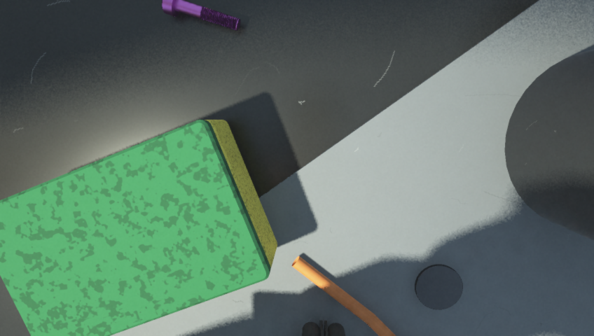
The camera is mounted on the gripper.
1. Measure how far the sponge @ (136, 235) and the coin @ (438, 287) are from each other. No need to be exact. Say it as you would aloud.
Twelve centimetres.
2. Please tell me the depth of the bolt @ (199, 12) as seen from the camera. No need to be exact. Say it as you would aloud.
Fourteen centimetres.
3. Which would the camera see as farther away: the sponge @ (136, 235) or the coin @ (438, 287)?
The coin.
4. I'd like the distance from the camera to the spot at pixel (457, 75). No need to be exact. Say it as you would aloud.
Fifteen centimetres.
